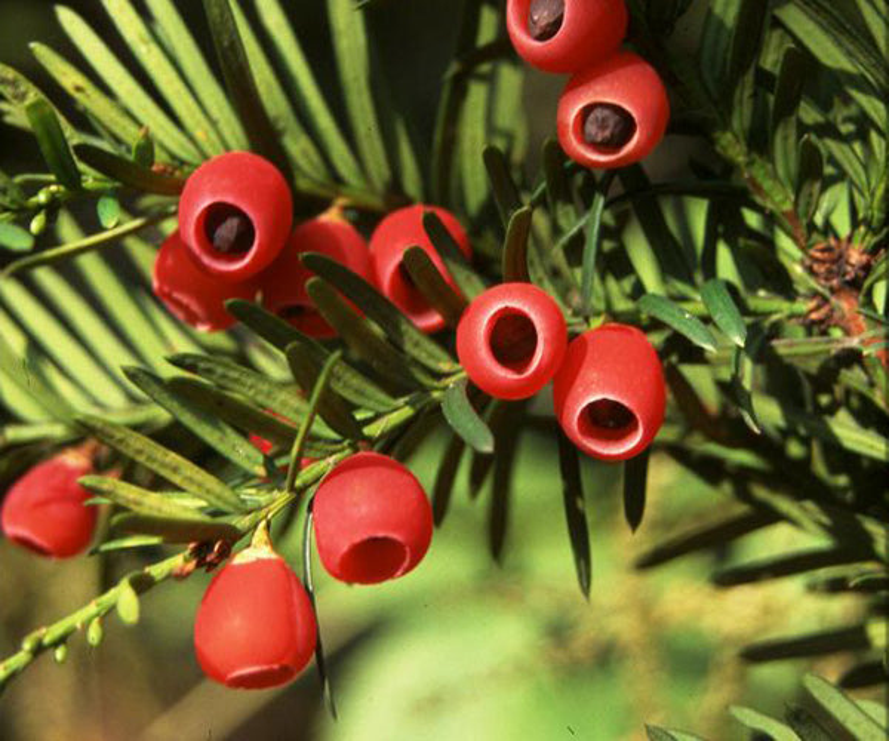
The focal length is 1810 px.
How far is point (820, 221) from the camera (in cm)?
17.7
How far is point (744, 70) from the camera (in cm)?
16.5
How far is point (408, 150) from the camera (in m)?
0.19
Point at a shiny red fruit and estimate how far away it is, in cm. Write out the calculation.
Position in the image: (255, 623)
Opposite edges: (246, 688), (265, 547)
Span in pixels = sqrt((265 - 246)^2 + (688 - 547)^2) = 142 px
Physical span: about 1.2 cm
Distance from the camera = focal length * physical span / span in pixels = 1810 * 1.2 / 142 = 15.3 cm
